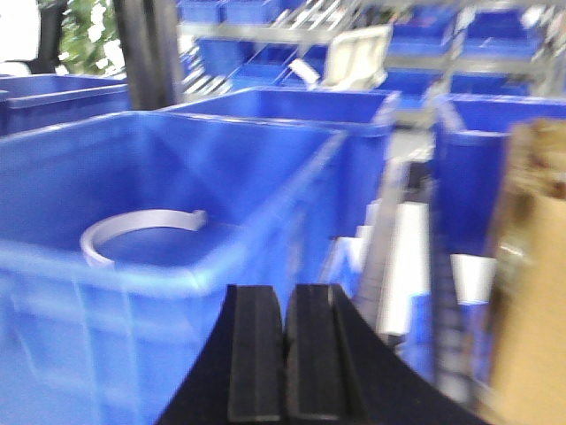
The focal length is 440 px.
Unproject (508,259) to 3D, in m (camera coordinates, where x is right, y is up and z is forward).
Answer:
(0.152, -0.041, 0.300)

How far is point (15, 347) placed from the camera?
258 millimetres

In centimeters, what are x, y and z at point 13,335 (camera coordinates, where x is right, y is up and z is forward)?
(-15.7, -7.9, 25.6)

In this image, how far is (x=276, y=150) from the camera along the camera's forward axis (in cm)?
60.5

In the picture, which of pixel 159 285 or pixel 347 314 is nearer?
pixel 347 314

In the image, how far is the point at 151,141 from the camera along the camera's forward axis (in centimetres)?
65.1

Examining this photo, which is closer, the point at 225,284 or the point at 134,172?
the point at 225,284

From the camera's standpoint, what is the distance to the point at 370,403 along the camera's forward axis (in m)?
0.072

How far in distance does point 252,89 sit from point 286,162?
426 millimetres

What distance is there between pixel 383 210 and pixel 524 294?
0.421 m

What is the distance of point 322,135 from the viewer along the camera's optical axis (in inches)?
22.60

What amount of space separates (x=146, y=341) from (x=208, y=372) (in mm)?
170

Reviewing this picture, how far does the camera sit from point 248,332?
0.313 ft

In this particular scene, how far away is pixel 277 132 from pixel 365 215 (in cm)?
18.7

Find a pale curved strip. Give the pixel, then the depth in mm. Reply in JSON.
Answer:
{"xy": [129, 220], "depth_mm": 605}

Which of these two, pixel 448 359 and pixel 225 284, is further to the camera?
pixel 448 359

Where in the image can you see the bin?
(177, 274)

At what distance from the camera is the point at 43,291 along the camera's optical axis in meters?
0.236

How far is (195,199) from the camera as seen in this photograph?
0.669m
